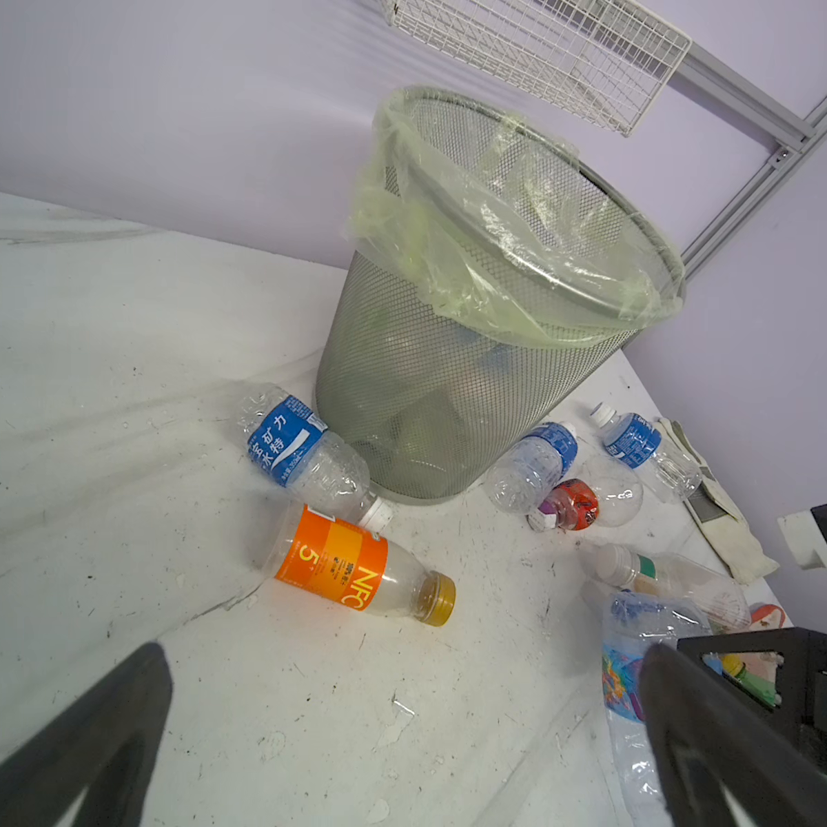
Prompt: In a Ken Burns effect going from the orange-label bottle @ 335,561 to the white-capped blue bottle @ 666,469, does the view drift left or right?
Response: right

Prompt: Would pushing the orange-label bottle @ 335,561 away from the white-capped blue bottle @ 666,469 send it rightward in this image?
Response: no

